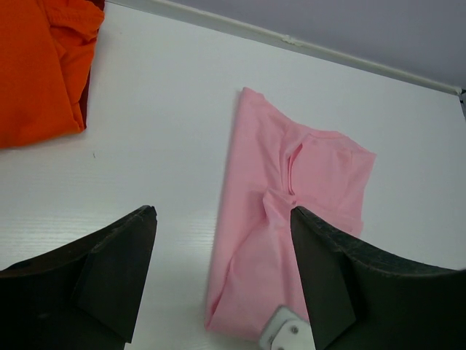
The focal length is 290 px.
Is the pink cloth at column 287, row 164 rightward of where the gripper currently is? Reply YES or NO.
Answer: YES.
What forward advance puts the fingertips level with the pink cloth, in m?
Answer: 0.226 m.
